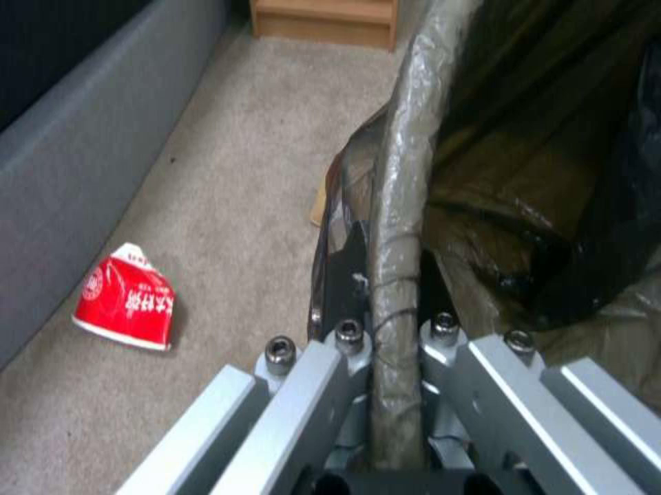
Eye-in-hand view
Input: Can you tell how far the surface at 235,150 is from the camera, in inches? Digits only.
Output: 27.9
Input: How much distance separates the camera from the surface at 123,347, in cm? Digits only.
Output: 48.6
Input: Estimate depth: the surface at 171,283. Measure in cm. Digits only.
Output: 54.2
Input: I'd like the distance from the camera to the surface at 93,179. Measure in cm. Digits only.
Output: 52.5
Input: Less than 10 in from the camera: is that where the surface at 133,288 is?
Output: Nope
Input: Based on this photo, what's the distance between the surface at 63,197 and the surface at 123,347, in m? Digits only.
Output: 0.185
